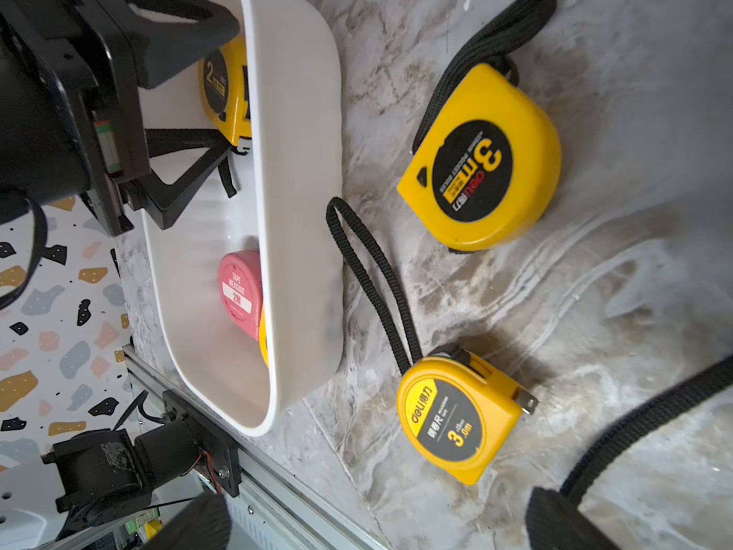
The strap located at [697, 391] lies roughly 116 mm from the fingertips.
